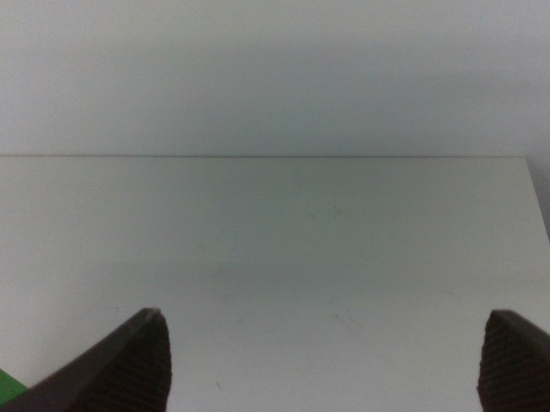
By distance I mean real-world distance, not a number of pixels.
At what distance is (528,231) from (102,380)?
56.8 centimetres

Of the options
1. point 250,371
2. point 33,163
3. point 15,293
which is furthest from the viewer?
point 33,163

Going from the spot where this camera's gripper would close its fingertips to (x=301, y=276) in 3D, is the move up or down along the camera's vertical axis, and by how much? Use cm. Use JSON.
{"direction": "down", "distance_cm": 4.3}

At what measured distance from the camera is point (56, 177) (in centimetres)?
67.8

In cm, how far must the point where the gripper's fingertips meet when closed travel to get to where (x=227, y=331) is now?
41.8

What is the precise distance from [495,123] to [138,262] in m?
0.440

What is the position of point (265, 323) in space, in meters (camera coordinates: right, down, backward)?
(-0.010, 0.119, -0.523)

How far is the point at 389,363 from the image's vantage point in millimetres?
487

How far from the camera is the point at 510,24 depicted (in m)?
0.504

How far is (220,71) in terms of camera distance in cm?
58.0

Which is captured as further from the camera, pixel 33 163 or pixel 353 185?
pixel 33 163

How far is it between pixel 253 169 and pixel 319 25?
0.669 feet

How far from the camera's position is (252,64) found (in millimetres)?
568

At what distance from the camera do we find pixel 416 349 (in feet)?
1.614

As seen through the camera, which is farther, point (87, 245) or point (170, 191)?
point (170, 191)

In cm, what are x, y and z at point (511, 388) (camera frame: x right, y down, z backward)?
(4.7, 3.6, -10.1)

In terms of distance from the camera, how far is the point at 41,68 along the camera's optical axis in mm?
601

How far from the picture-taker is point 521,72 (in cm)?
54.3

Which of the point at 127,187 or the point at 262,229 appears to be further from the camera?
the point at 127,187

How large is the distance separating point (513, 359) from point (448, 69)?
1.644 ft

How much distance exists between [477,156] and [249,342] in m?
0.364

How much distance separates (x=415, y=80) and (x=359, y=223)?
0.170m

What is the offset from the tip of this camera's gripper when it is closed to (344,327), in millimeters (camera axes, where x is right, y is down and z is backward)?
(58, 89, -394)

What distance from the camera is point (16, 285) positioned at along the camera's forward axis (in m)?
0.581

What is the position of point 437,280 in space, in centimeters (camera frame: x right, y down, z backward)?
(16.9, 7.8, -53.5)

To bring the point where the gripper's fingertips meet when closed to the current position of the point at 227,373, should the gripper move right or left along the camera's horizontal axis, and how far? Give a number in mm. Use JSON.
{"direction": "left", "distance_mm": 56}

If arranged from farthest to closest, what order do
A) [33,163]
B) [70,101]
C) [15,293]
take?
[33,163], [70,101], [15,293]
